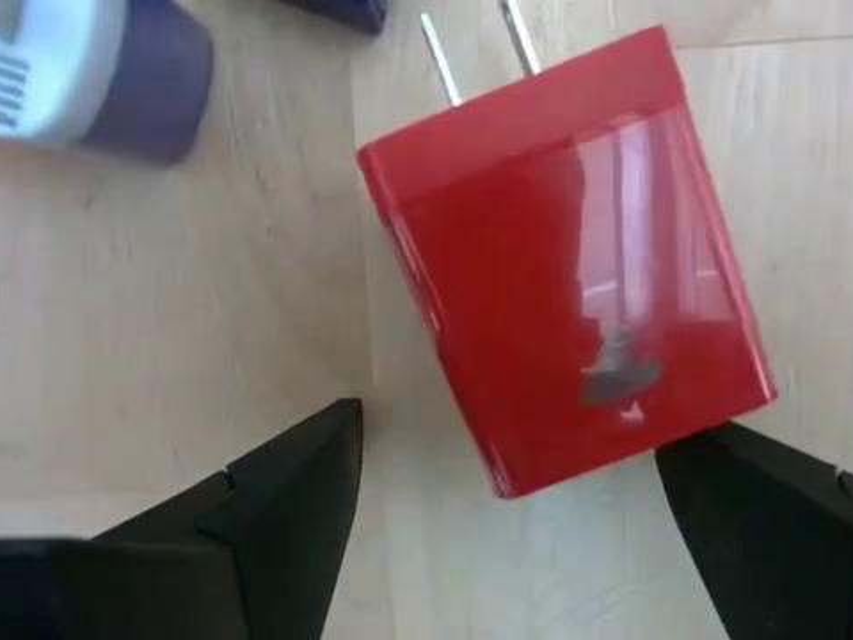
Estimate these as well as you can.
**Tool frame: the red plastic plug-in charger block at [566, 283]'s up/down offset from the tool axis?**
Around 3.6 centimeters up, I think.

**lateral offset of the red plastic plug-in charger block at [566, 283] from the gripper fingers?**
My estimate is 0.3 centimeters to the right.

